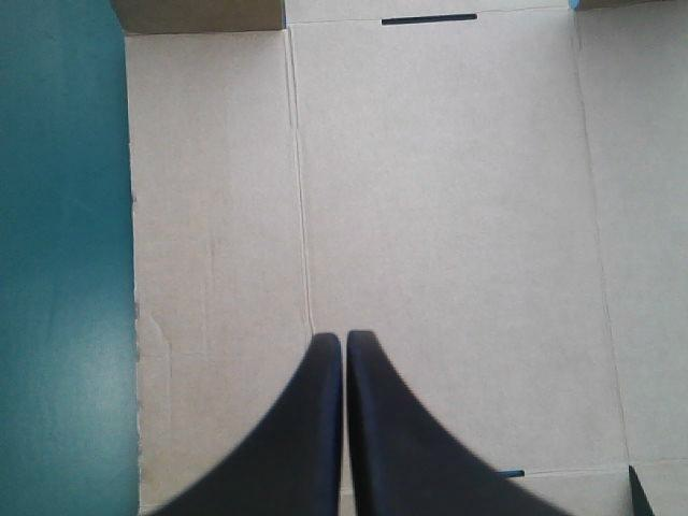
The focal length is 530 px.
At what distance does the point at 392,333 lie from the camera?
1.047 feet

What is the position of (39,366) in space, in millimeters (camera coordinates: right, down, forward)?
(-176, 79, 314)

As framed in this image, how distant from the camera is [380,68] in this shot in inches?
13.25

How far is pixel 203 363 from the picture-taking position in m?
0.32

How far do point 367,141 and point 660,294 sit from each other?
0.653 ft

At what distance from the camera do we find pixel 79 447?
0.31 metres

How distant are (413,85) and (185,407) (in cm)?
24.0

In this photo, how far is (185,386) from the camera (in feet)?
1.03

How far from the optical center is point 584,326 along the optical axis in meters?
0.32

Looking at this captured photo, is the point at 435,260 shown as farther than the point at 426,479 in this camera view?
Yes

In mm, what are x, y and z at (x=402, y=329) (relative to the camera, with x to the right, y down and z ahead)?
(37, 59, 319)

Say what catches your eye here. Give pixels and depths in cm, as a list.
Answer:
- board (215, 258): 32.3 cm

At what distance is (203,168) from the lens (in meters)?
0.33

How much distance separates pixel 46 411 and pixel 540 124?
0.34 m

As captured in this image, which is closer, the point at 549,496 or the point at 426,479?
the point at 426,479

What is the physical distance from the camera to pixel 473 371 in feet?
1.04

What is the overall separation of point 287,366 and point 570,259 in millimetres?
182
